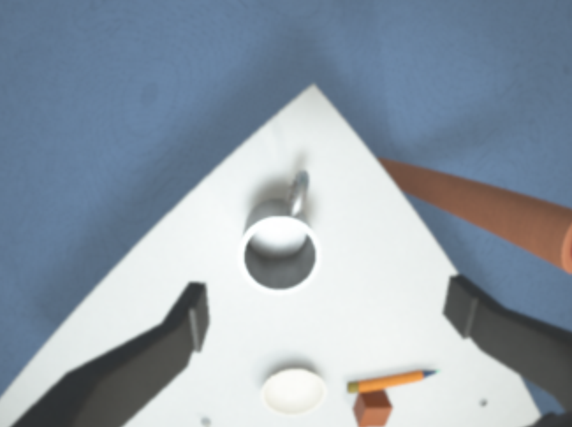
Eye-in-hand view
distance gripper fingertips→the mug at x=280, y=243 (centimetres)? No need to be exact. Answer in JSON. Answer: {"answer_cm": 23}
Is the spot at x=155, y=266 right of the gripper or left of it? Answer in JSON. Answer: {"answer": "left"}
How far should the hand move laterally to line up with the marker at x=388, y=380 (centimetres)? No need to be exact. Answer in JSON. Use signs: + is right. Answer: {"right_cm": 12}
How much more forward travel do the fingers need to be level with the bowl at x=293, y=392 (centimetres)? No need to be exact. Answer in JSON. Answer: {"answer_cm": 22}
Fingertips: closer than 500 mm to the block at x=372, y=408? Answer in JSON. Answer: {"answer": true}
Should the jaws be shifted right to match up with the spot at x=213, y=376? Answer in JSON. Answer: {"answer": false}
